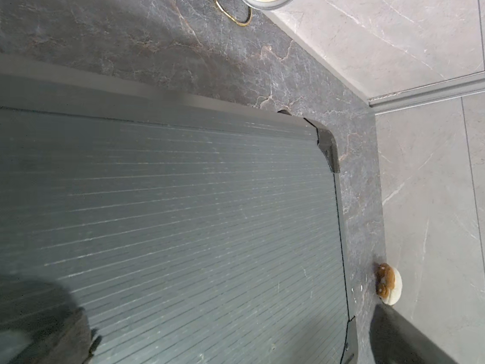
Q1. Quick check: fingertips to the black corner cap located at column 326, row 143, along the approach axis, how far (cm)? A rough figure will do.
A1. Depth-wise, along the approach, the black corner cap located at column 326, row 143 lies in front of the fingers by 17 centimetres.

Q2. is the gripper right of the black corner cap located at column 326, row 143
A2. no

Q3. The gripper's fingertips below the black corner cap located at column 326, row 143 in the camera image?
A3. Yes.

